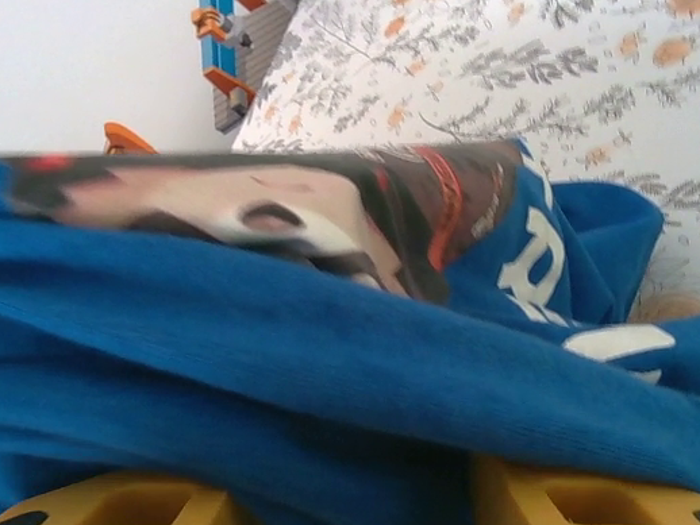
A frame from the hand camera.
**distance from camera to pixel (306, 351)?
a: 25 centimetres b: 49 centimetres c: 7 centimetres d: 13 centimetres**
c: 7 centimetres

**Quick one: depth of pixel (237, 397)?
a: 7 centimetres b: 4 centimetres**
a: 7 centimetres

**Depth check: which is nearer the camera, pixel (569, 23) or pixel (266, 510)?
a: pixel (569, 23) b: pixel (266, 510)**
b: pixel (266, 510)

